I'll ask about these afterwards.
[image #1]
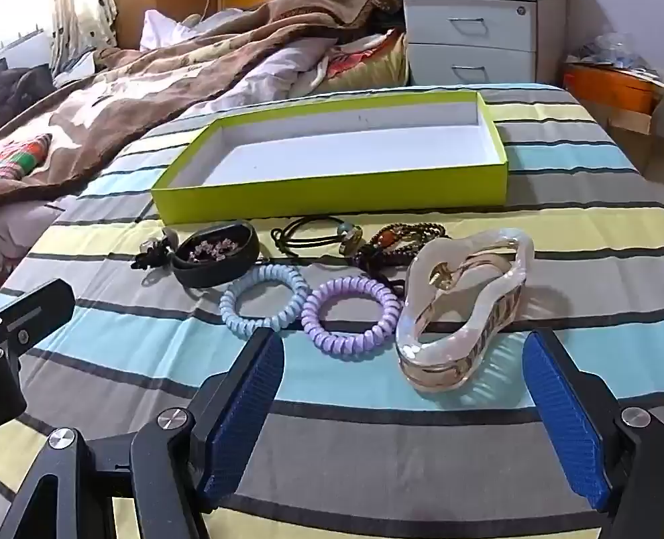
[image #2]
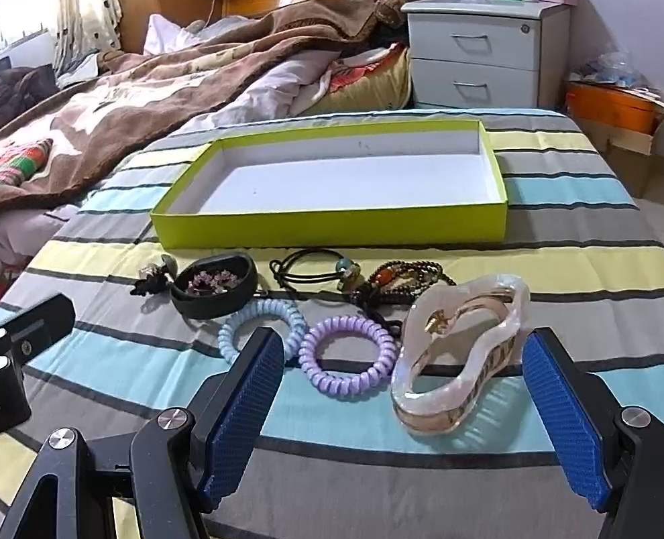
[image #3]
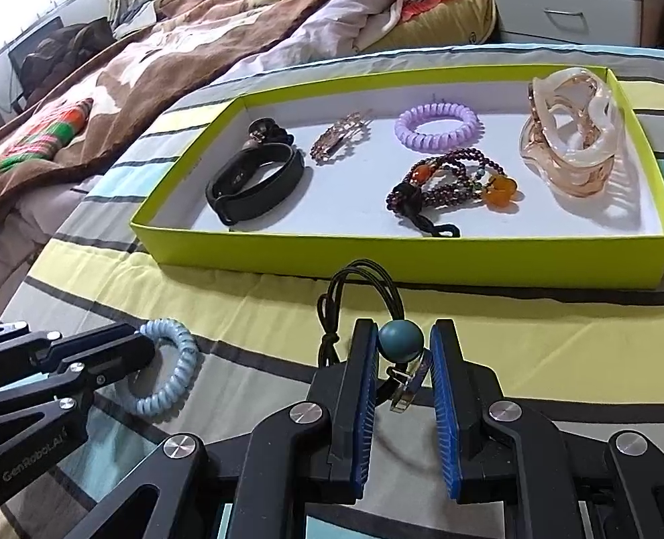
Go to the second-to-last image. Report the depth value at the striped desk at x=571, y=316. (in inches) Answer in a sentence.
The distance between the lens and the striped desk at x=571, y=316 is 8.3 inches.
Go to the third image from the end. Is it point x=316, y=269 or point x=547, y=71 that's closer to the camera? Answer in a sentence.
Measured from the camera, the closer of point x=316, y=269 and point x=547, y=71 is point x=316, y=269.
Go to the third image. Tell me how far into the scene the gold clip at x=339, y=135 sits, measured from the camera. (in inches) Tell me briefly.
The depth of the gold clip at x=339, y=135 is 10.5 inches.
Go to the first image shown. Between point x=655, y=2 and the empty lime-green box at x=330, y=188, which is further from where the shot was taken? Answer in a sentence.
Between the empty lime-green box at x=330, y=188 and point x=655, y=2, the one lying at greater depth is point x=655, y=2.
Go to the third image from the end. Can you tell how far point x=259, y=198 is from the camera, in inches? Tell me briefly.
Along the camera's viewing axis, point x=259, y=198 is 11.7 inches out.
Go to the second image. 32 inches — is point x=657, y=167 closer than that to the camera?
No.
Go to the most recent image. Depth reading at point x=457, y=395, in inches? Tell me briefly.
The z-distance from the camera to point x=457, y=395 is 3.2 inches.
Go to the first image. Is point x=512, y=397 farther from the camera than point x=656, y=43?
No.
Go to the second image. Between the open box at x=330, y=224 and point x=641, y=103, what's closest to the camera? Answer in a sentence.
In the depth comparison of the open box at x=330, y=224 and point x=641, y=103, the closer one is the open box at x=330, y=224.
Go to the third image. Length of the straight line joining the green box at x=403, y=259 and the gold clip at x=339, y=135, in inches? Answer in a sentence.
A straight line from the green box at x=403, y=259 to the gold clip at x=339, y=135 would be 5.4 inches long.
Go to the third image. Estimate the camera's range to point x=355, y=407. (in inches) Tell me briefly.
The z-distance from the camera to point x=355, y=407 is 3.2 inches.
